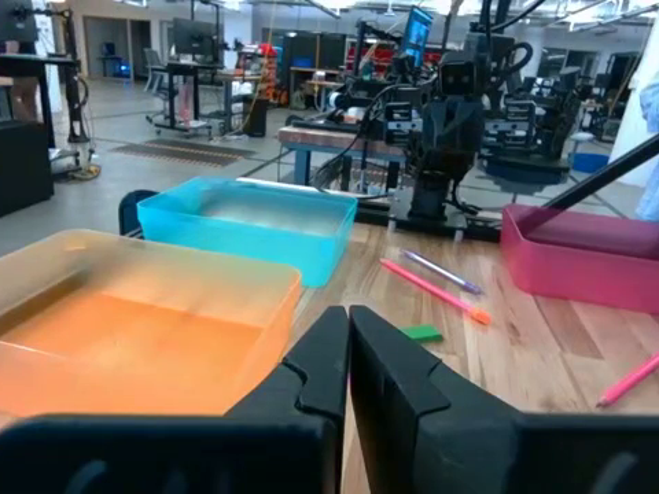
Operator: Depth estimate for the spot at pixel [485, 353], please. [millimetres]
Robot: 430 mm
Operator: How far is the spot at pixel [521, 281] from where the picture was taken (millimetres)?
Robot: 567 mm
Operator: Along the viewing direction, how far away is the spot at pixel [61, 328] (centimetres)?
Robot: 39.8 cm
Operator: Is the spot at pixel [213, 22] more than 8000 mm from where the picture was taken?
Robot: no
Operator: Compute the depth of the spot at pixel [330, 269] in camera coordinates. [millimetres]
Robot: 527 mm
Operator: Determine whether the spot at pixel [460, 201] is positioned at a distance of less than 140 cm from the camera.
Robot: yes
